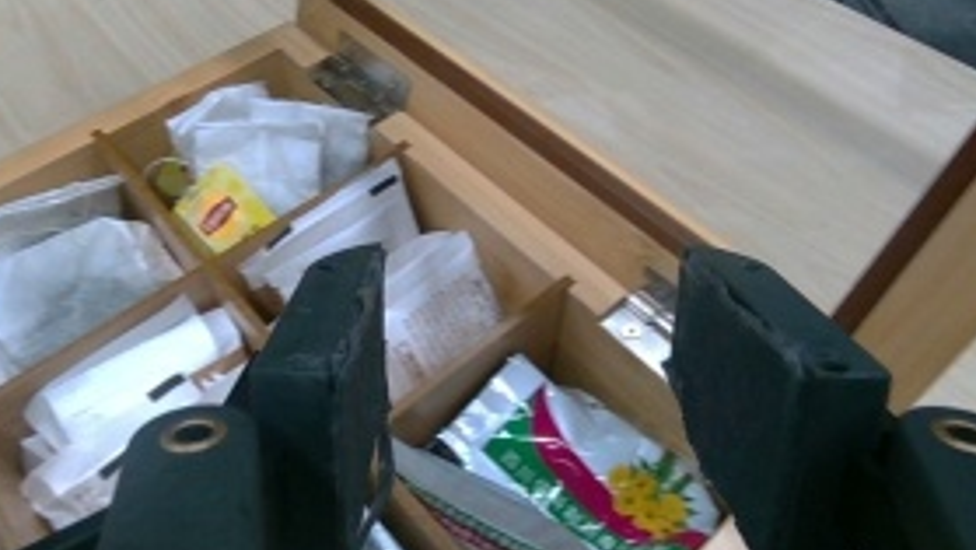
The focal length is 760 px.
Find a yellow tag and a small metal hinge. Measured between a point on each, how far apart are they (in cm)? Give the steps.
Yellow tag: pixel (222, 208), depth ≈ 23.7 cm
Small metal hinge: pixel (358, 78), depth ≈ 25.7 cm
Gap in the image plane ≈ 6.0 cm
Depth gap = 25.7 - 23.7 = 2.0 cm
Distance = √(gap in the image plane² + depth gap²) = √(6.0² + 2.0²) = 6.3 cm
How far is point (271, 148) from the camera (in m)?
0.242
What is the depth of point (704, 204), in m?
0.321
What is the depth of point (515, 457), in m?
0.190
